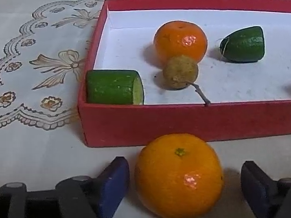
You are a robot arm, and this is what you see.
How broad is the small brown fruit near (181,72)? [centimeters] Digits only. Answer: 2.8
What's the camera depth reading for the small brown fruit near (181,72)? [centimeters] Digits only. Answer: 21.9
